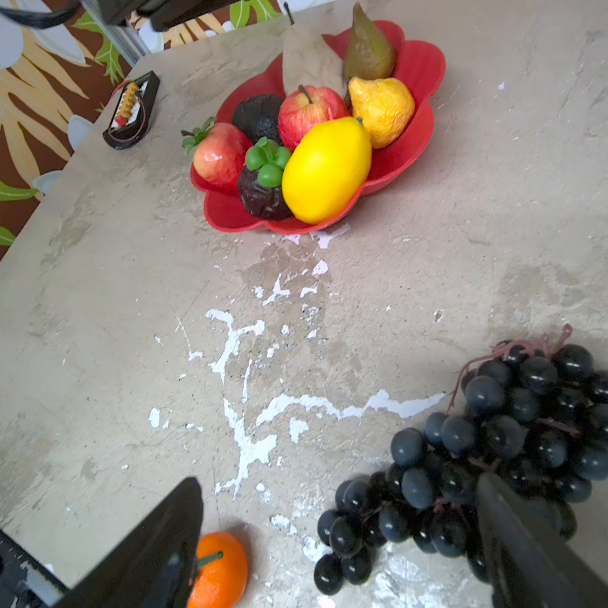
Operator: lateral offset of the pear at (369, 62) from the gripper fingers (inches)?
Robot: 1.3 in to the right, approximately.
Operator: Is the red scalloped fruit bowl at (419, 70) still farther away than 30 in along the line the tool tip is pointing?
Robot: No.
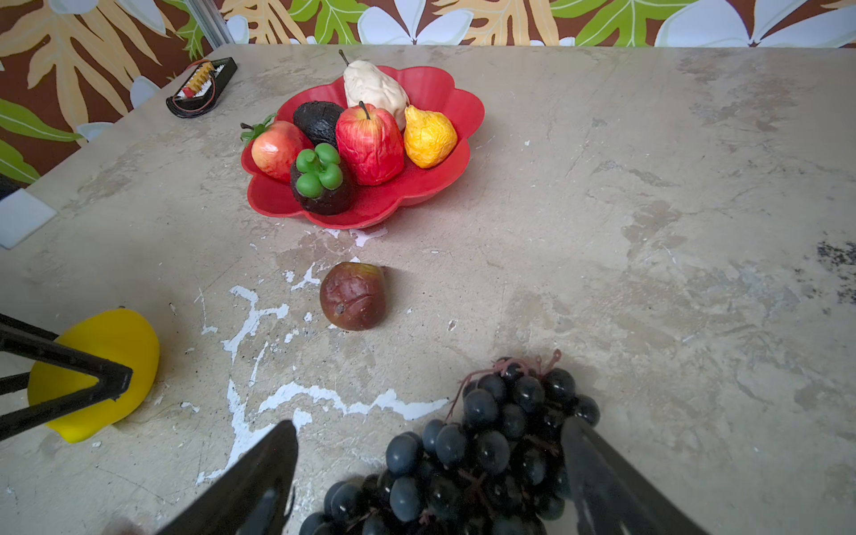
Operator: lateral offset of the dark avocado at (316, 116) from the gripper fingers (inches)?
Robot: 4.6 in to the left, approximately.
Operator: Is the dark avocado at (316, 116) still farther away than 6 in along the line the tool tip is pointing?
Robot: Yes.
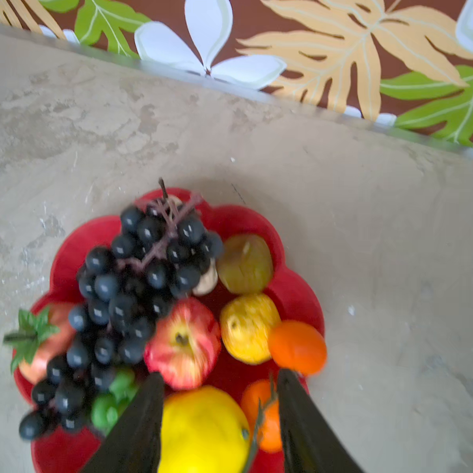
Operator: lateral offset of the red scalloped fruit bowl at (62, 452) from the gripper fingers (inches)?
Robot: 4.7 in to the left, approximately.
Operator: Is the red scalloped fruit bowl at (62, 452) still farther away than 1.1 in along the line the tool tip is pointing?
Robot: Yes.
